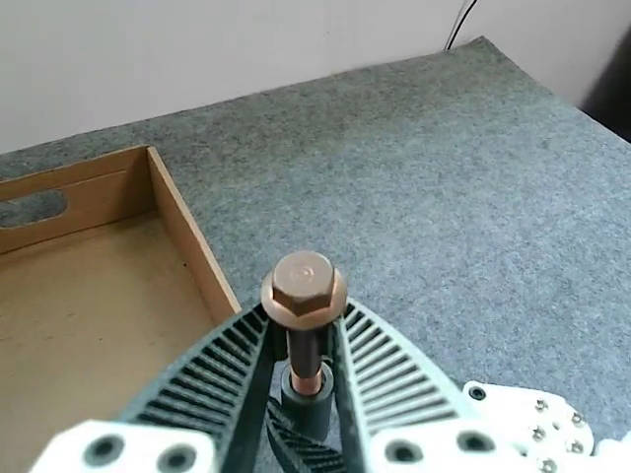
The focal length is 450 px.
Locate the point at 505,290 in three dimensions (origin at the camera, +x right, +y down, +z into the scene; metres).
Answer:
(0.166, 0.051, 0.378)

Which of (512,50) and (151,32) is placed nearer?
(151,32)

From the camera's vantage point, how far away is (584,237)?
0.434 m

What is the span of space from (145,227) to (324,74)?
1.007 feet

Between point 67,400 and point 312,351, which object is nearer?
point 312,351

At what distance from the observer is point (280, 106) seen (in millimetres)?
473

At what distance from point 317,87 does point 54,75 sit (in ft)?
0.865

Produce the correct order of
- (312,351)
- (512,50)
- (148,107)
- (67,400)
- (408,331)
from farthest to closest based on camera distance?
(512,50), (148,107), (408,331), (67,400), (312,351)

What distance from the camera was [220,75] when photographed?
0.463 m

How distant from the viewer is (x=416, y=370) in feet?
0.288

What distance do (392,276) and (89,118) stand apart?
1.013 ft

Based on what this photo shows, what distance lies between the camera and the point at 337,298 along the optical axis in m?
0.109

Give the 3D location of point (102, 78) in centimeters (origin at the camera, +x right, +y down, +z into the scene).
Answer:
(-18.2, -13.4, 39.5)

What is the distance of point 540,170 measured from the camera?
487 mm

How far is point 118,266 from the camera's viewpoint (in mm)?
319

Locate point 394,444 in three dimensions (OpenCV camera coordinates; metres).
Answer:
(0.014, 0.034, 0.071)

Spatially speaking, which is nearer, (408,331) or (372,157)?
(408,331)

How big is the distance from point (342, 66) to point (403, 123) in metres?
0.115

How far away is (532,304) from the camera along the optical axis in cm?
37.3

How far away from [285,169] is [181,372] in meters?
0.335

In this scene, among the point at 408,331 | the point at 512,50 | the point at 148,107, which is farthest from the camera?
the point at 512,50

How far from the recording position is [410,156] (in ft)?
1.523

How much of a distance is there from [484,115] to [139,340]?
17.92 inches
